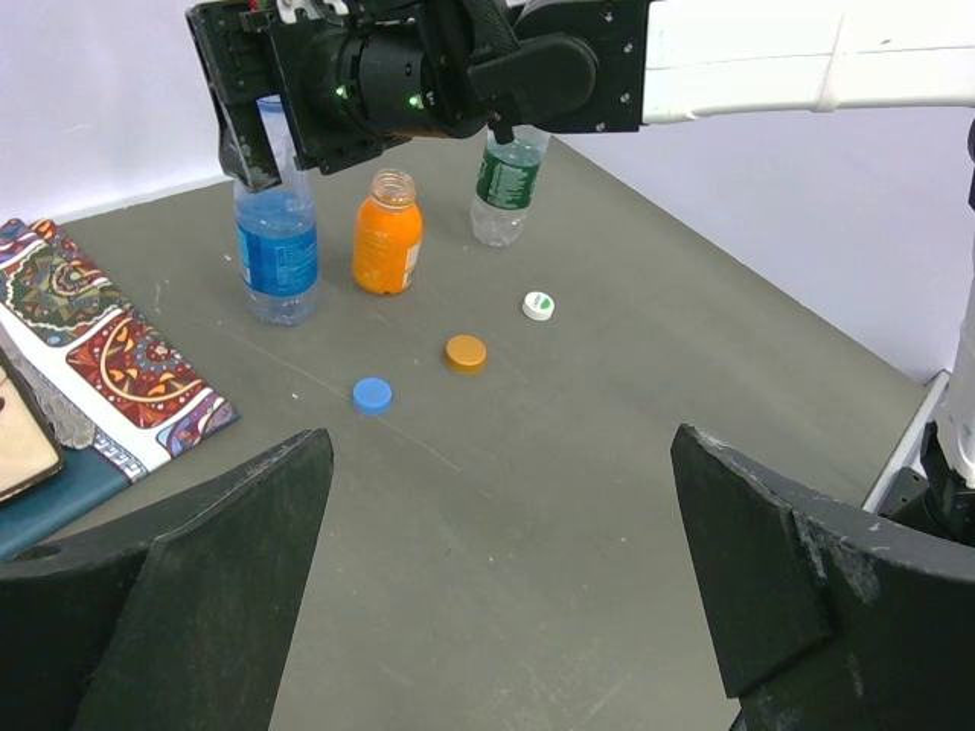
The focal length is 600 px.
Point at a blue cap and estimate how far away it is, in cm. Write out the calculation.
Position in the image: (370, 395)
Opposite edges: (352, 396), (392, 396)
Apparent size = 392 - 352 = 40 px
Real size ~ 3.3 cm
Distance from the camera = focal length * real size / apparent size = 600 * 3.3 / 40 = 49.5 cm
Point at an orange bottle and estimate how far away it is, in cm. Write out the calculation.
Position in the image: (387, 221)
Opposite edges: (380, 292), (397, 171)
Apparent size = sqrt((397 - 380)**2 + (292 - 171)**2) = 122 px
Real size ~ 11.8 cm
Distance from the camera = focal length * real size / apparent size = 600 * 11.8 / 122 = 58.0 cm
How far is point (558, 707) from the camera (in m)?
0.386
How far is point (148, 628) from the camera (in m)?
0.074
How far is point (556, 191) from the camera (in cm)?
81.2
